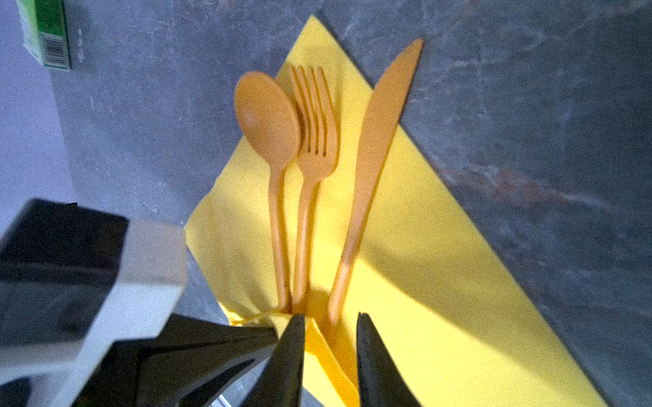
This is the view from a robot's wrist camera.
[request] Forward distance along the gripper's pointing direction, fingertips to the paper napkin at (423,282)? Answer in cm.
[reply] about 1.4 cm
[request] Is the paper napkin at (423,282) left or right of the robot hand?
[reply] right
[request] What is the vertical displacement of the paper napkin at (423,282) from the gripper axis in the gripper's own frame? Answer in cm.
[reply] 0.8 cm up
